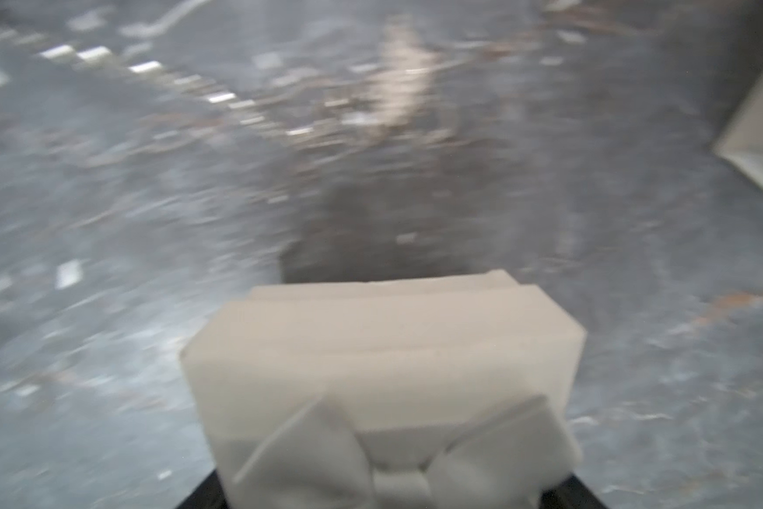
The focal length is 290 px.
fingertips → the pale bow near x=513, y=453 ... 4.2 cm
